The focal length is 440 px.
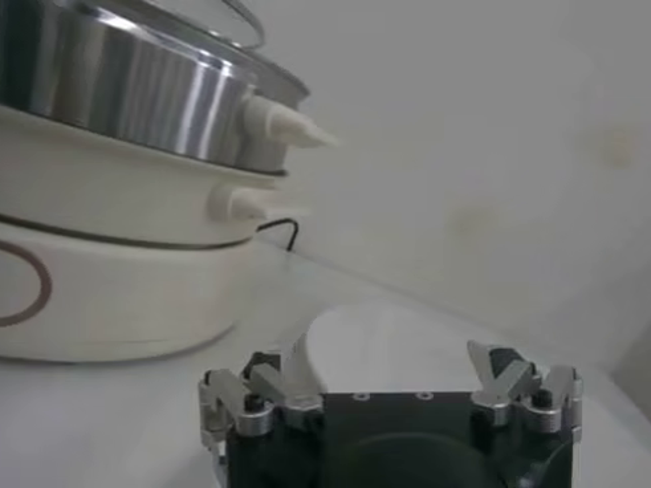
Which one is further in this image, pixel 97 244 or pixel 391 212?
pixel 391 212

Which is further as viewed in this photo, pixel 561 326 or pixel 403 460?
pixel 561 326

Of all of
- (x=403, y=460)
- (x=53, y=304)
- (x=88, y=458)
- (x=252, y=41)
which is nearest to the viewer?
(x=403, y=460)

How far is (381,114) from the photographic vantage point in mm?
672

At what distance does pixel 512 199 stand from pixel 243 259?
0.447 meters

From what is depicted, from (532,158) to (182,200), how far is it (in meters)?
0.527

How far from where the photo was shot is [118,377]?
29.8cm

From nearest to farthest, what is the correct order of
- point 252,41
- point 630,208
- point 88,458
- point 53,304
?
point 88,458 → point 53,304 → point 630,208 → point 252,41

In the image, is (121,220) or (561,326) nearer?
(121,220)

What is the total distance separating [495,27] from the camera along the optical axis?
609mm

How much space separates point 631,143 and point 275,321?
1.794 ft

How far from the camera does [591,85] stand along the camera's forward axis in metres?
0.584

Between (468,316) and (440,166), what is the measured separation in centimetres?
23.7

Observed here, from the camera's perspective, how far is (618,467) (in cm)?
33.8

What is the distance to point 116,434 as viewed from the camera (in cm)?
25.0

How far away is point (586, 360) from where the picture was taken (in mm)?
633

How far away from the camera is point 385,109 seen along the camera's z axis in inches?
26.35

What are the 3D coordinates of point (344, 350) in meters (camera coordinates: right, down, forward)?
(0.018, 0.099, 0.405)

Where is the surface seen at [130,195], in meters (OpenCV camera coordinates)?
(-0.111, -0.028, 0.261)

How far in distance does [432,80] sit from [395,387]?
1.533ft

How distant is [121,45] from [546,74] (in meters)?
0.573

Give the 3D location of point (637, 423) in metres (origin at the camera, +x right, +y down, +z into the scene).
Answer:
(0.362, 0.209, 0.471)

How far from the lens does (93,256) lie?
10.23 inches
